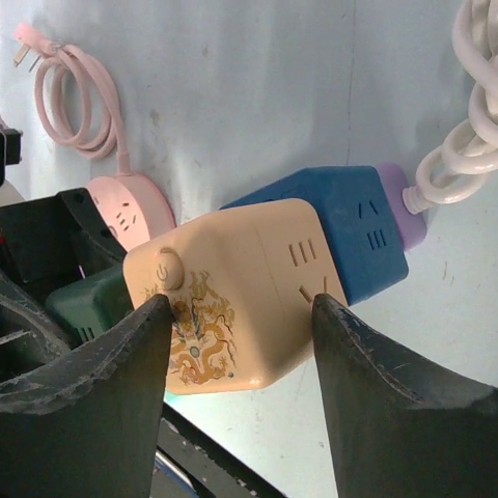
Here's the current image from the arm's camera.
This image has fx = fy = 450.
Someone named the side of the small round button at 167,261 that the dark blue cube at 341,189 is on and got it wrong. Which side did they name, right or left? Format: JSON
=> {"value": "left"}
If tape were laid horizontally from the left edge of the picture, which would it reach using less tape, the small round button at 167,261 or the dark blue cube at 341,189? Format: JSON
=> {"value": "the small round button"}
